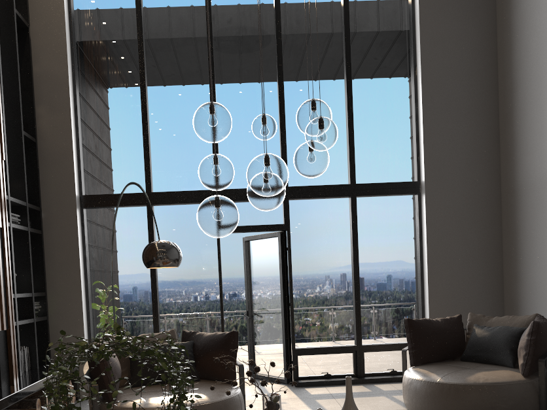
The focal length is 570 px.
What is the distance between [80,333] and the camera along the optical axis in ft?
22.3

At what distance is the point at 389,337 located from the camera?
23.9ft

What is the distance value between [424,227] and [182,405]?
631 cm

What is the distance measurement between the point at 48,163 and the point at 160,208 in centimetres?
143

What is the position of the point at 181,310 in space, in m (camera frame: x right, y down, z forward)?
(-1.17, 1.33, 7.18)

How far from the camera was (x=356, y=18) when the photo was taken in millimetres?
7801

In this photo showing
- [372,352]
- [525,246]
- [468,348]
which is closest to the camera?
[468,348]

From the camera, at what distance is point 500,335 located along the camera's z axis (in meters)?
5.54

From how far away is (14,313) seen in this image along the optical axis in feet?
19.2

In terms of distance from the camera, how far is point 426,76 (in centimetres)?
747

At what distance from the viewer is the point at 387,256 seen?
7.42 m

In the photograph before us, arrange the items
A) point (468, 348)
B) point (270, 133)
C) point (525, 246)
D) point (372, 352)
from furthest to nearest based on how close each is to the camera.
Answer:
point (372, 352) → point (525, 246) → point (468, 348) → point (270, 133)

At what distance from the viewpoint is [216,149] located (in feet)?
24.2

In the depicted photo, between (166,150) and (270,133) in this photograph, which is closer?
(270,133)

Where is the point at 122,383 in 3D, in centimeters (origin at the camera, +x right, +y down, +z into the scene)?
(-142, 167, 518)

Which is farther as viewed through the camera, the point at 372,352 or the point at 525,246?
the point at 372,352

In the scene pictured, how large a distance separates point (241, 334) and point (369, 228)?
5196 millimetres

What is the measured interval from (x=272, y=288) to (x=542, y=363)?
353cm

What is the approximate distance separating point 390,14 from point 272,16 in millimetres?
1502

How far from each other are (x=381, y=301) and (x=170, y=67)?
4002 millimetres

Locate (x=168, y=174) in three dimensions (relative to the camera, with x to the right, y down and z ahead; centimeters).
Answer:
(-133, -37, 740)

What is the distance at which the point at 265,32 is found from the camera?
25.3 feet

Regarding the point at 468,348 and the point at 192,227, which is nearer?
the point at 468,348
